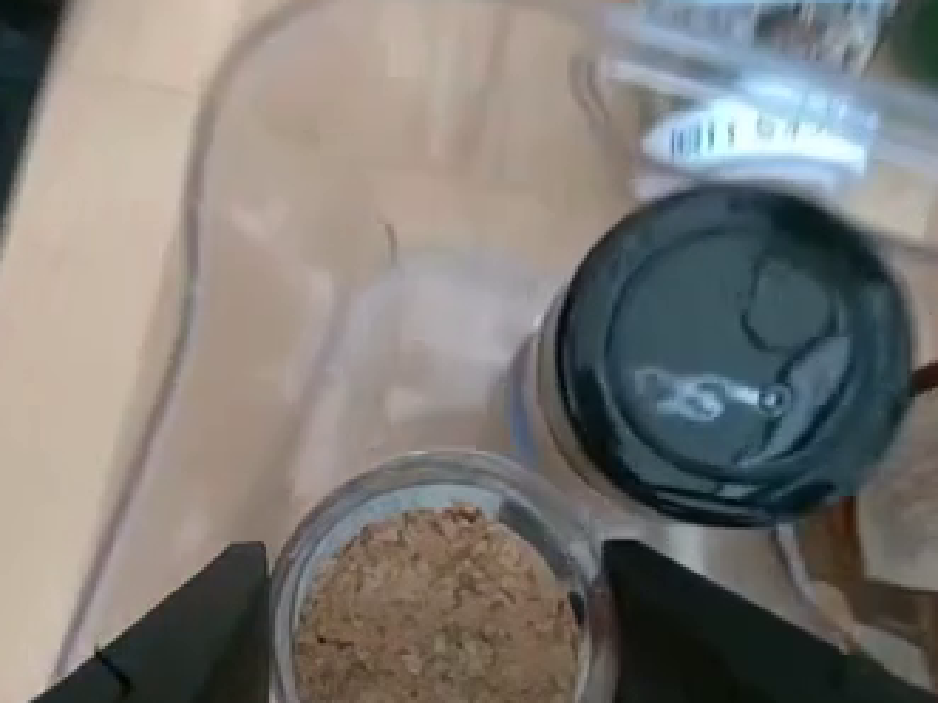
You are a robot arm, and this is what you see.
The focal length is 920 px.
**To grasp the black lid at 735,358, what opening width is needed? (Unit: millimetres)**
About 43 millimetres across.

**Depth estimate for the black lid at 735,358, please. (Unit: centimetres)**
11.2 centimetres.

